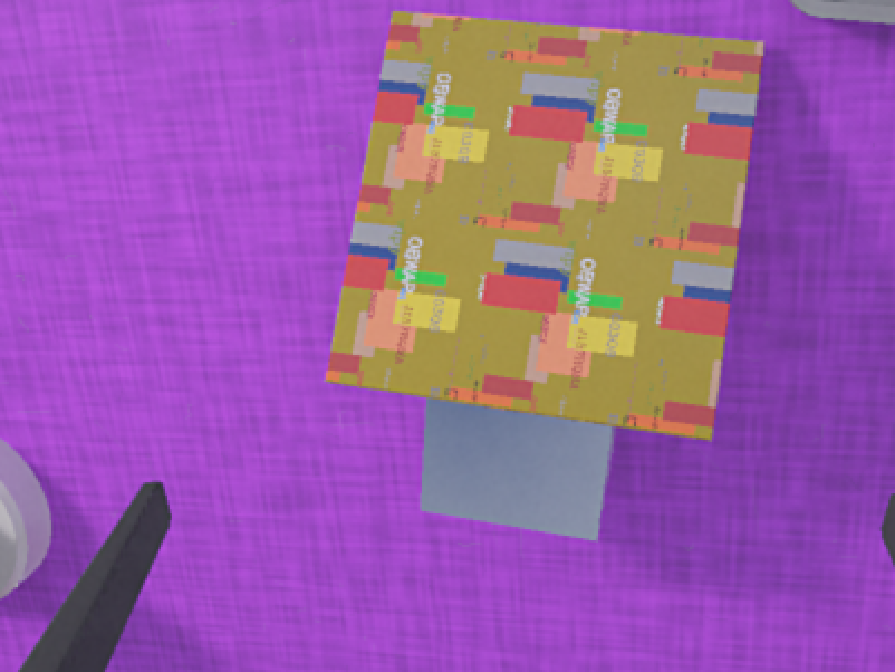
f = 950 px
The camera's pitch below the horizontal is 66°.
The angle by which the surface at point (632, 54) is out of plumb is 61°.
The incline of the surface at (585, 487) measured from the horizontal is 0°.
